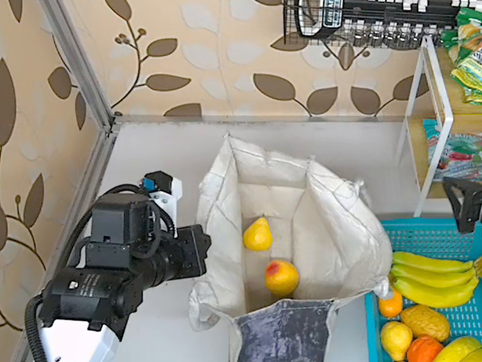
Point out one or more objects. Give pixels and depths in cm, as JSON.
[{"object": "cream Monet print tote bag", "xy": [331, 225], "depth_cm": 84.0}, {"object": "yellow red mango", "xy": [282, 277], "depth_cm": 89.7}, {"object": "orange persimmon", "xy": [423, 351], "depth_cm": 81.4}]
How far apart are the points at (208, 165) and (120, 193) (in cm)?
20.8
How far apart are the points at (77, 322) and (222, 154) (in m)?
0.36
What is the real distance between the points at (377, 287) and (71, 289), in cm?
39.7
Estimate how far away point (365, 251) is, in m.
0.82
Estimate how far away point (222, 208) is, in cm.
80.0
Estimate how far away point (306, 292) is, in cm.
92.0
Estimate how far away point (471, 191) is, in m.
0.57
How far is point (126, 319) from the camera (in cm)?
54.0
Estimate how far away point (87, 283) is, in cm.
50.6
